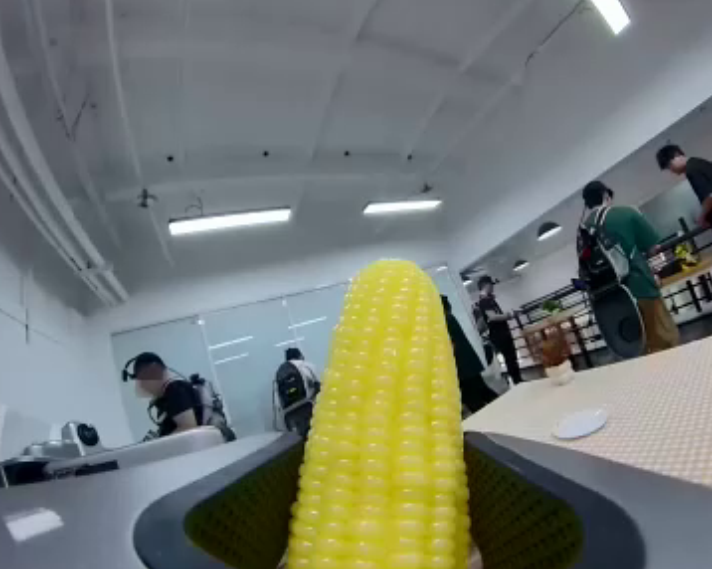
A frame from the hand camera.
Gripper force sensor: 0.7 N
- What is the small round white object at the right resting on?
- A light-colored table surface
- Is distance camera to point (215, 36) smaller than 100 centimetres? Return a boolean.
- False
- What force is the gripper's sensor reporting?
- The gripper's sensor reports a force of 0.7 N.
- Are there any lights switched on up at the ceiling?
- Yes, there are.
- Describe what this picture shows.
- A gripper holds a yellow corn cob close to the camera in a white room where several people stand, some wearing backpacks, with a table at the right.
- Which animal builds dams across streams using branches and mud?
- The beaver builds dams from branches and mud.
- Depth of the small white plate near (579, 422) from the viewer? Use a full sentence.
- The small white plate near (579, 422) is at a depth of 61 centimetres.
